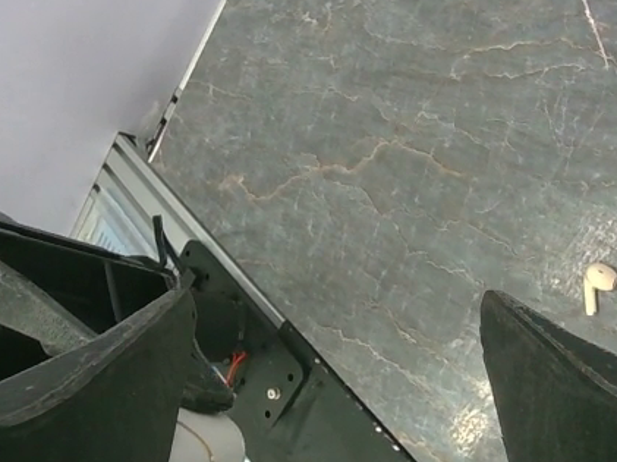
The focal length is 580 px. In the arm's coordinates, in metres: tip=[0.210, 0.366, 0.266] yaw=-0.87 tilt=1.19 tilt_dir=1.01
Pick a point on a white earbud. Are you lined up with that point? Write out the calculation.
White earbud: at (603, 279)
Going straight down, the gripper lands at: (592, 328)
Offset right in the image ≈ 0.011 m
Offset up in the image ≈ 0.027 m
Image right, in the arm's axes = (cos(yaw), sin(yaw)) = (cos(-0.87), sin(-0.87)) = (0.645, -0.764)
Image up, in the arm's axes = (-sin(yaw), cos(yaw)) = (0.764, 0.645)
Move = offset right × image right + offset up × image up = 0.011 × (0.645, -0.764) + 0.027 × (0.764, 0.645) = (0.028, 0.009) m
Goal = tip + move = (0.210, 0.366) + (0.028, 0.009) = (0.238, 0.375) m
Length of the move = √(0.028² + 0.009²) = 0.029 m
Lined up (within 0.02 m)? 0.029 ≥ 0.02, so no
